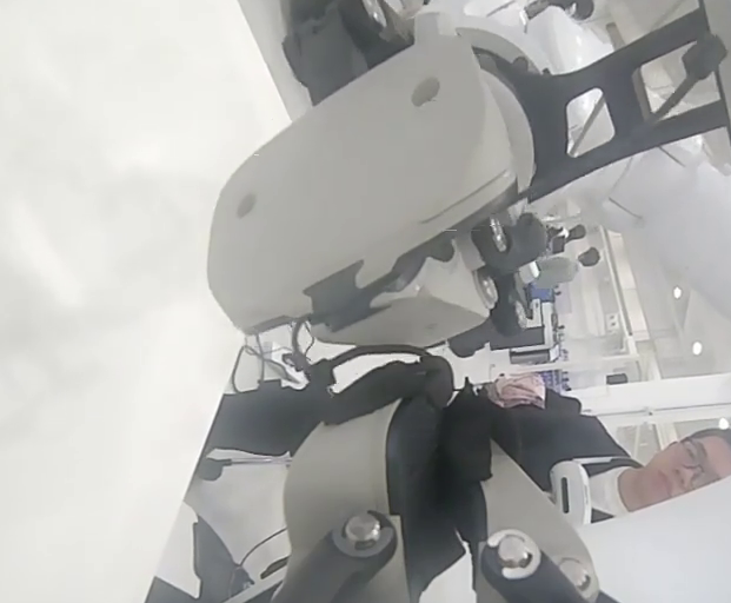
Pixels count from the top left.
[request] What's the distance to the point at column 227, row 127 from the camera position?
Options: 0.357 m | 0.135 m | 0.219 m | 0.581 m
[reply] 0.581 m
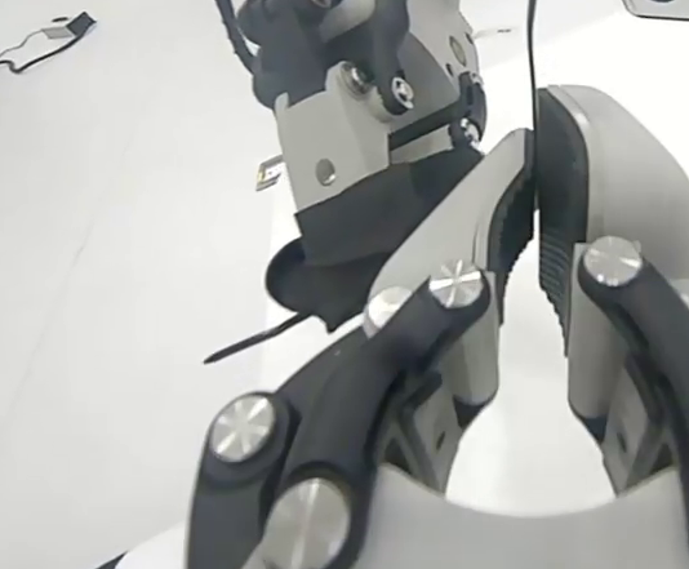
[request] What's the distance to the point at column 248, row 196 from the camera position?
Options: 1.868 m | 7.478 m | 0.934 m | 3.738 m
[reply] 1.868 m
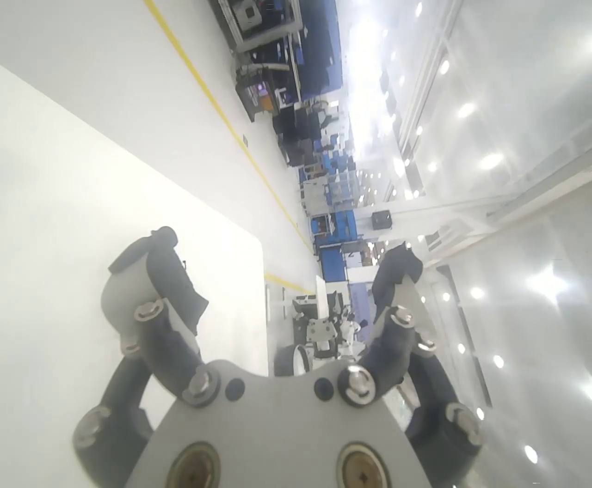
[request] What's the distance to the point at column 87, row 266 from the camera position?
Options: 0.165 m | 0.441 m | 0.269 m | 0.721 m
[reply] 0.269 m
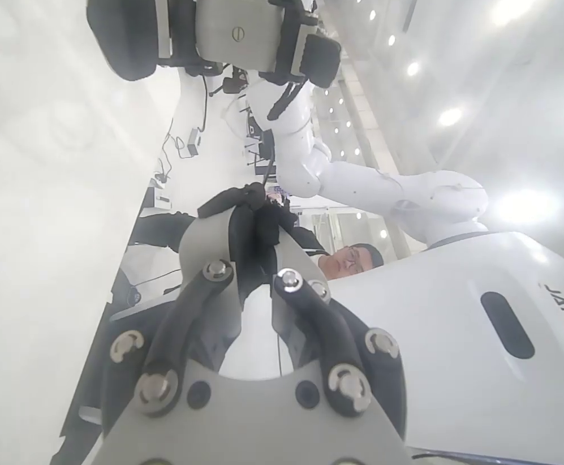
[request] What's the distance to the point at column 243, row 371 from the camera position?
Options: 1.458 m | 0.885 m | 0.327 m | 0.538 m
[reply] 0.327 m
